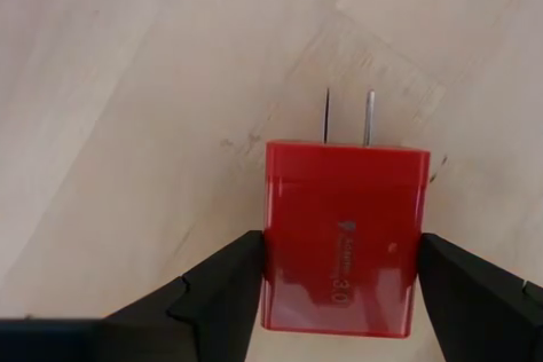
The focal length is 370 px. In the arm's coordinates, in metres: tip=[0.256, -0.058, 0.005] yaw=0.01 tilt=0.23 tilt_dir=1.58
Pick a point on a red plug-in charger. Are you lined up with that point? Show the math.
Red plug-in charger: pixel (344, 239)
Going straight down, the gripper lands at: (339, 248)
Offset right in the image ≈ 0.001 m
Offset up in the image ≈ 0.004 m
Image right, in the arm's axes = (cos(yaw), sin(yaw)) = (cos(0.01), sin(0.01)) = (1.000, 0.010)
Image up, in the arm's axes = (-sin(yaw), cos(yaw)) = (-0.010, 1.000)
Move = offset right × image right + offset up × image up = 0.001 × (1.000, 0.010) + 0.004 × (-0.010, 1.000) = (0.001, 0.004) m
Goal = tip + move = (0.256, -0.058) + (0.001, 0.004) = (0.257, -0.054) m
Distance to move = √(0.001² + 0.004²) = 0.004 m
Lined up (within 0.02 m)? 0.004 < 0.02, so yes
